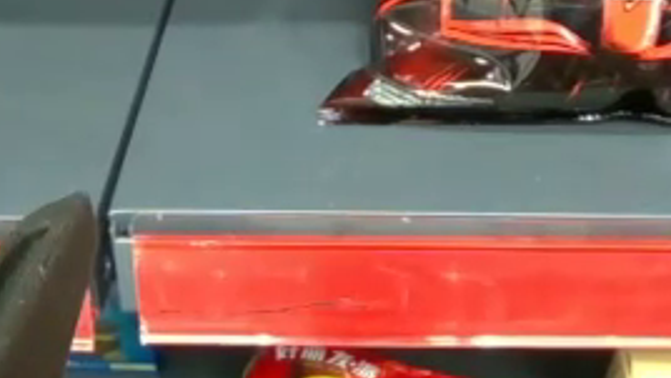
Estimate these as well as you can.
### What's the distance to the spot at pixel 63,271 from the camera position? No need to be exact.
109 millimetres.

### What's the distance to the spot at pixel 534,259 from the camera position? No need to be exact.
296 millimetres.

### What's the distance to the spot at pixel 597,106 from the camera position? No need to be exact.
315 millimetres.

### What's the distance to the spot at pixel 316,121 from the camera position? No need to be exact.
329 millimetres.

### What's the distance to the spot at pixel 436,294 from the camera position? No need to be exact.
306 millimetres.

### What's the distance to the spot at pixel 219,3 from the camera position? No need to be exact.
392 millimetres.

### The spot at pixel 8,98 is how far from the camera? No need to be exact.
341 millimetres.

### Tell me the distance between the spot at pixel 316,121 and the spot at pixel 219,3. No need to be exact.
99 millimetres.

